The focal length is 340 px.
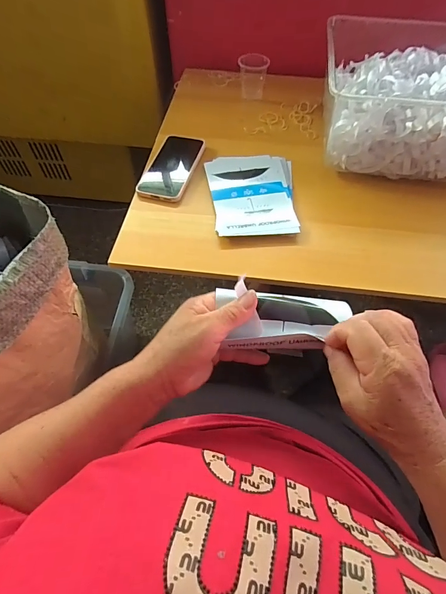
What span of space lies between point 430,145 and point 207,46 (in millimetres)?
732

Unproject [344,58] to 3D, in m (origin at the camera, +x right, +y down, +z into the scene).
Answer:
(0.226, -0.445, 0.638)

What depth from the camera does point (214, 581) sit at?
0.488 feet

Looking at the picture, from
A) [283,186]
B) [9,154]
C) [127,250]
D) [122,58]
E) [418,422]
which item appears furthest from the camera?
[9,154]

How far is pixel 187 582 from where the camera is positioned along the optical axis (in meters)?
0.15

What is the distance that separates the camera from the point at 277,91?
0.76 m

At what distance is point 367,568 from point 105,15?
1.13 metres

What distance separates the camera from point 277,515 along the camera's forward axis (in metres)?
0.18

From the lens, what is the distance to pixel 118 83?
0.95 m

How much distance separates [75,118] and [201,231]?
2.618ft

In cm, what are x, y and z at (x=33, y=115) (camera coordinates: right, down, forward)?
(-58.5, -56.3, 106.0)

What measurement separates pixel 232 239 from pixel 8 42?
2.856ft

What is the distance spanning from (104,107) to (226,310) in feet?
3.17

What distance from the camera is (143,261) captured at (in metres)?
0.50

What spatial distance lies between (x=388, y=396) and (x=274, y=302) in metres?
0.11

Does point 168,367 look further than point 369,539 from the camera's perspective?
Yes

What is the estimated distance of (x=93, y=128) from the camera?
3.449 feet

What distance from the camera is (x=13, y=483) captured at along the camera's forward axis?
0.24m

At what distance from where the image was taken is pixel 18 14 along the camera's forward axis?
0.81m

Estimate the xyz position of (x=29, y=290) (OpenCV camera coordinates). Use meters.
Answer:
(-0.209, -0.007, 0.371)

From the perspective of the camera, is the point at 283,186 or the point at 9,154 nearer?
the point at 283,186

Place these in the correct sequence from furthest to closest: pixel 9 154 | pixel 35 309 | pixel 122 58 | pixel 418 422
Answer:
1. pixel 9 154
2. pixel 122 58
3. pixel 35 309
4. pixel 418 422

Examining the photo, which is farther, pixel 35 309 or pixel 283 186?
pixel 283 186
